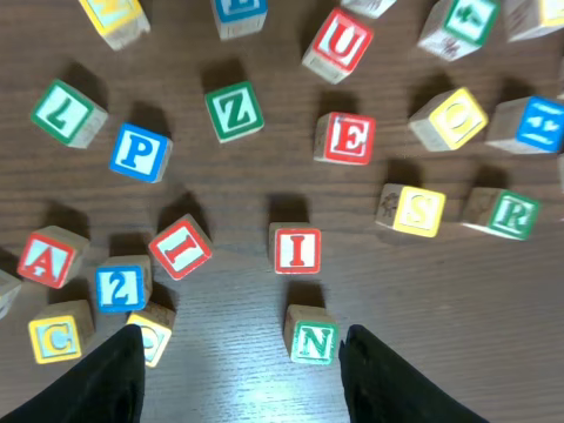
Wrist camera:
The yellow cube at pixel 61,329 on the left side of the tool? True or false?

True.

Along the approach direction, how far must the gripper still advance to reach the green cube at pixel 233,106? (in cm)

Approximately 17.1 cm.

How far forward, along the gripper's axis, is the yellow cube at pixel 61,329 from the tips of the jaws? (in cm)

Approximately 11.7 cm.

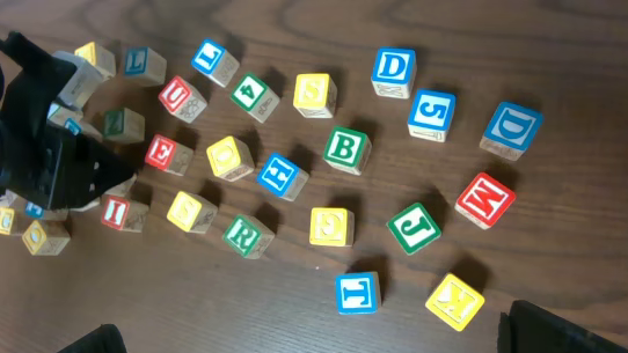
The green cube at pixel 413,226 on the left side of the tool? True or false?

False.

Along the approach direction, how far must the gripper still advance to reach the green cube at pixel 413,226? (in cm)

Approximately 18.0 cm.

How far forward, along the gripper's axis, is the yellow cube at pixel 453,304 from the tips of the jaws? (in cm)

Approximately 14.3 cm.

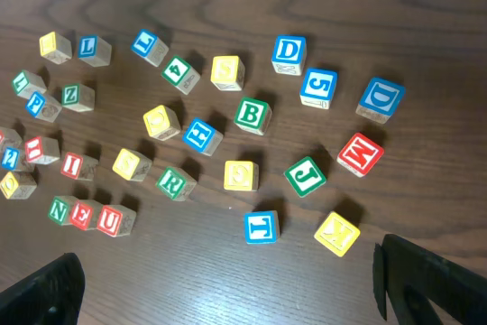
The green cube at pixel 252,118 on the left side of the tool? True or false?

False.

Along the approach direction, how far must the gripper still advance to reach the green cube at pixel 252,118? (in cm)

Approximately 22.7 cm.

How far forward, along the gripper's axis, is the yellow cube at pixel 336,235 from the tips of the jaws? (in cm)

Approximately 14.4 cm.

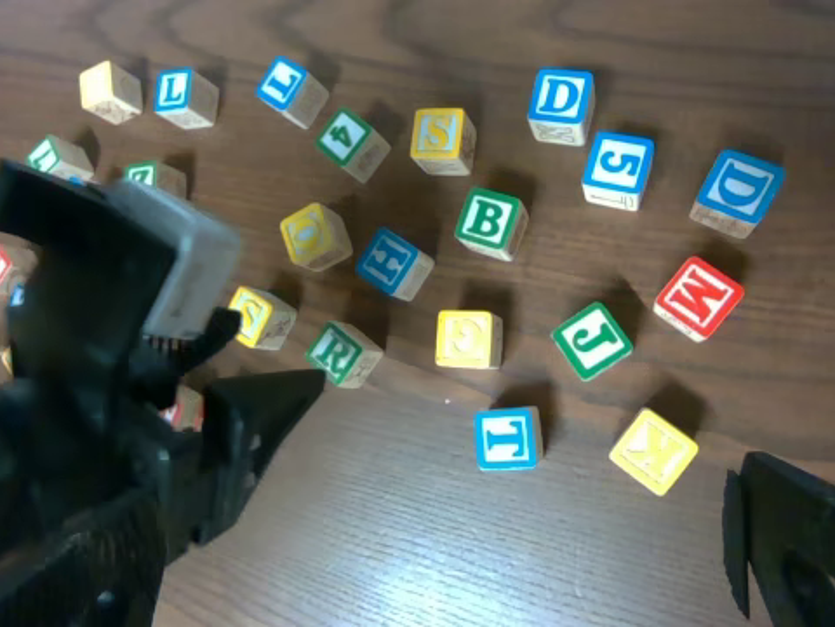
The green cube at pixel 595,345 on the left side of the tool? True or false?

False.

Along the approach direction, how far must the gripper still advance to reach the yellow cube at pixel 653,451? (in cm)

Approximately 14.4 cm.

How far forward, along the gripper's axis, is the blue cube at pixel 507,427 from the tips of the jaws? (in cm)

Approximately 16.8 cm.

